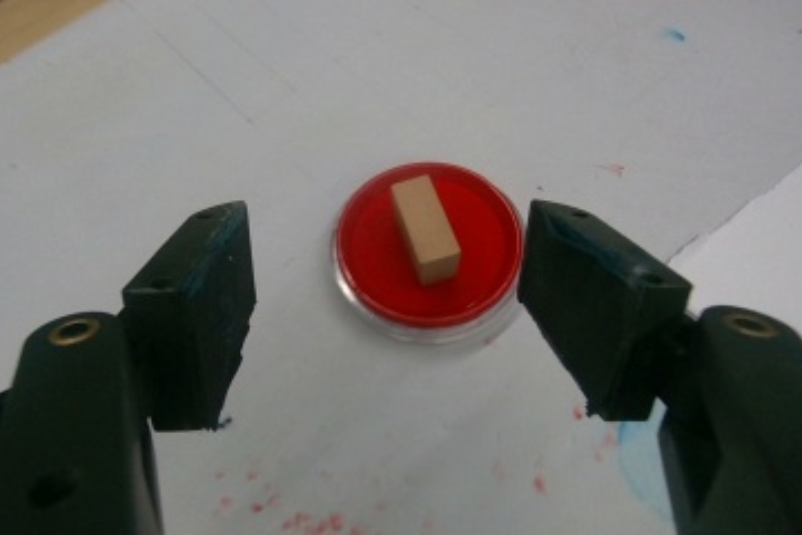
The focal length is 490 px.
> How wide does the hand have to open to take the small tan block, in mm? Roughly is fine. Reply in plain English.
Best guess: 17 mm.
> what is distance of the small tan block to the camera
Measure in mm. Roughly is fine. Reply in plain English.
Roughly 173 mm from the viewpoint.
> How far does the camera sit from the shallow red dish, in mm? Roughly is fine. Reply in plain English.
The depth is 196 mm.
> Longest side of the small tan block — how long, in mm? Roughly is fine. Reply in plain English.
About 39 mm, I think.
